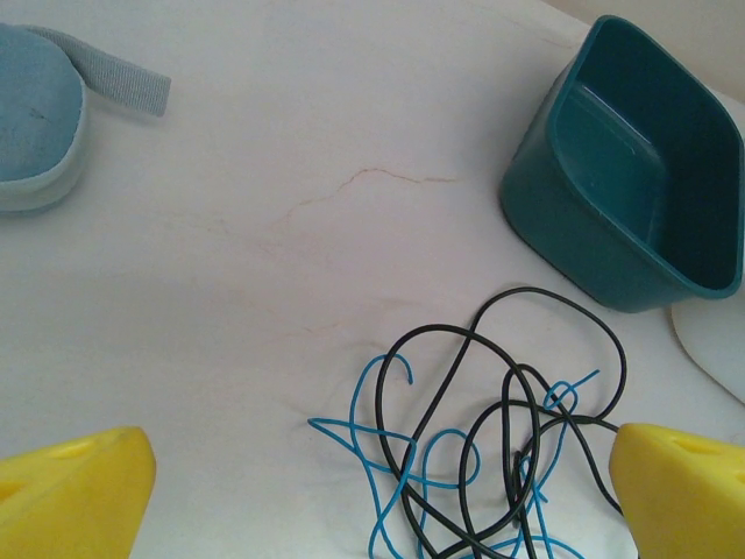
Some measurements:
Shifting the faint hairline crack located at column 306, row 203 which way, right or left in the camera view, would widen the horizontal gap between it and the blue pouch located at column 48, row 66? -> right
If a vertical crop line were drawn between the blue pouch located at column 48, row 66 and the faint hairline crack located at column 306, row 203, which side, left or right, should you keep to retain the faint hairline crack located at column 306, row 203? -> right
